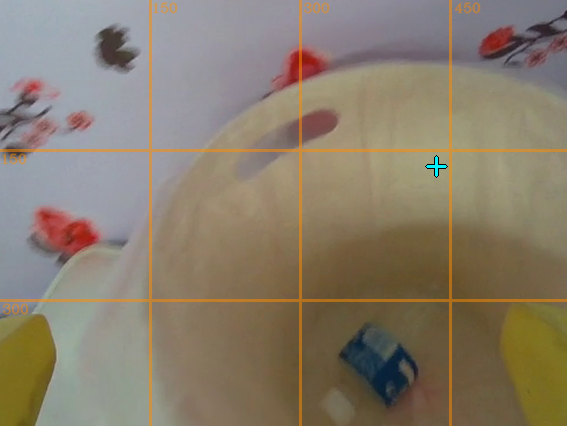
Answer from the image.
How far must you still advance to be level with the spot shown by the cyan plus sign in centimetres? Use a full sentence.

To be level with the spot shown by the cyan plus sign, the gripper must still advance 25.1 cm.

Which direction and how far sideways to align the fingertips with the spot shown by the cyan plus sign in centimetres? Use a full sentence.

The left-right offset of the spot shown by the cyan plus sign with respect to the end effector is 13.2 cm to the right.

